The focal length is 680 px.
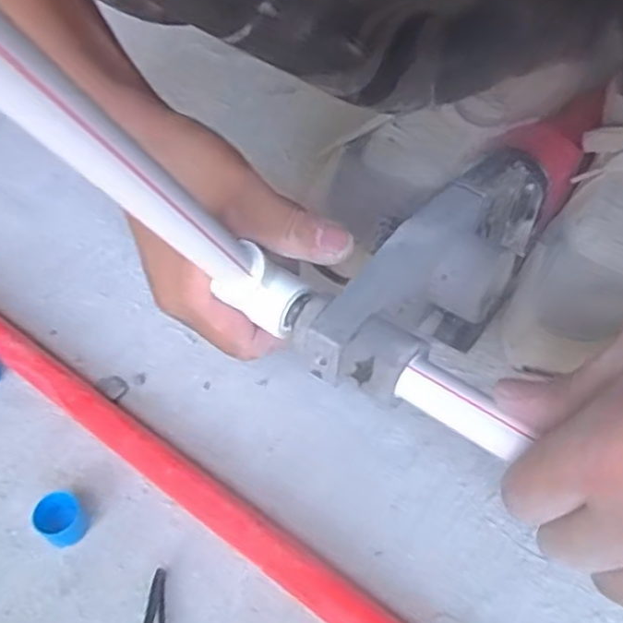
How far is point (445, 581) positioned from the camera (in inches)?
12.78

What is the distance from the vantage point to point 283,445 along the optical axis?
37.9cm

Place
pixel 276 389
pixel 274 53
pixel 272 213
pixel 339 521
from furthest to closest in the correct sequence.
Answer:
pixel 276 389 → pixel 339 521 → pixel 272 213 → pixel 274 53

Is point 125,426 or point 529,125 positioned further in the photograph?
point 529,125

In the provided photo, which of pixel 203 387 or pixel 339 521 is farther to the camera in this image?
pixel 203 387

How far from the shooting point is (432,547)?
33.6cm

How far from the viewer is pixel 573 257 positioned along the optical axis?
0.382 metres

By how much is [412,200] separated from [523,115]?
0.083m

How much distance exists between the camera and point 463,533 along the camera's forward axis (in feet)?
1.117

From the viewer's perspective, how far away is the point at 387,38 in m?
0.311

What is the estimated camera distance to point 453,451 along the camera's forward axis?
36.8 cm

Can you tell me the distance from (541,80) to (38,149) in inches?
15.45

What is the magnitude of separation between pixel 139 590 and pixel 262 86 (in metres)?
0.444

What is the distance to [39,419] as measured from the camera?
396 millimetres

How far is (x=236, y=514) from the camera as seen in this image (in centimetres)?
32.9

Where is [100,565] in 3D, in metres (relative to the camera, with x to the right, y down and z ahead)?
(-0.108, 0.129, 0.337)

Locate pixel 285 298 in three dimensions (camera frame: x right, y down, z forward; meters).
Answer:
(-0.012, -0.006, 0.321)

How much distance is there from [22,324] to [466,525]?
30.0 centimetres

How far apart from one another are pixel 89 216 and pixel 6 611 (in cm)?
28.5

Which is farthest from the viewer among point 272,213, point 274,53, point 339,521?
point 339,521

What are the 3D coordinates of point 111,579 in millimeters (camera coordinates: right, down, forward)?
(-100, 134, 331)

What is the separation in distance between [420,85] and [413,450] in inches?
7.51

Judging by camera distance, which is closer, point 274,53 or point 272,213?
point 274,53
